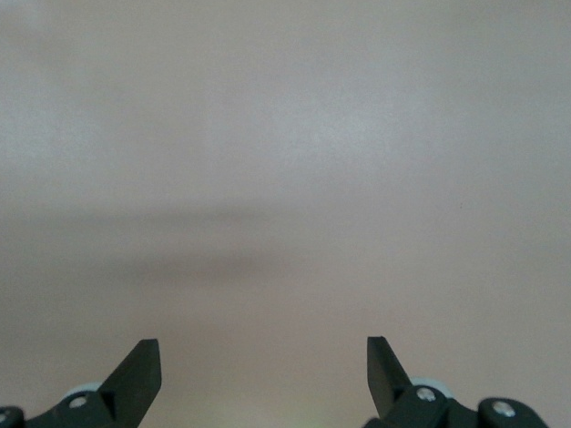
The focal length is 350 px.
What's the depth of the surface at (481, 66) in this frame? From the viewpoint of this photo, the surface at (481, 66) is 60.9cm away.
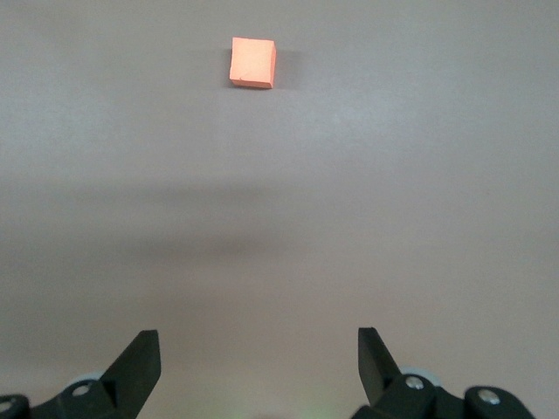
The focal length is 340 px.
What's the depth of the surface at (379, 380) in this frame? From the viewpoint of this photo, the surface at (379, 380) is 11.6cm away.
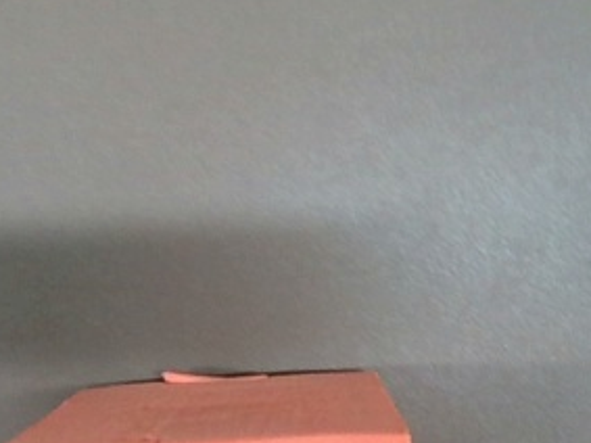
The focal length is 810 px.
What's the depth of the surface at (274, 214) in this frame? From the viewpoint of this photo, the surface at (274, 214) is 17.2cm away.
